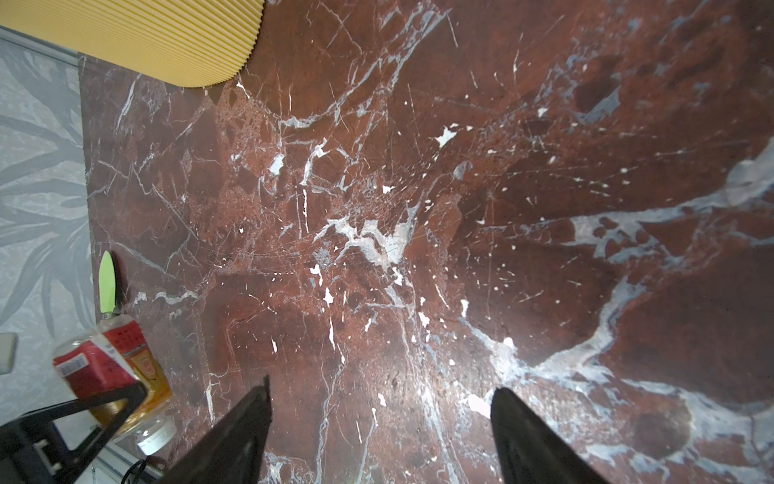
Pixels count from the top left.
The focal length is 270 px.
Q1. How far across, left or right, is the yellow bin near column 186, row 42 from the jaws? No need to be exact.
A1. 158 mm to the left

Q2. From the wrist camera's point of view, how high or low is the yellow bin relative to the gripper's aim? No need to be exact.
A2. 127 mm up

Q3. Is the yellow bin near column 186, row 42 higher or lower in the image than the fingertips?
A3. higher

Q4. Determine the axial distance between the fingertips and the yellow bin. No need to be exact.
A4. 219 mm

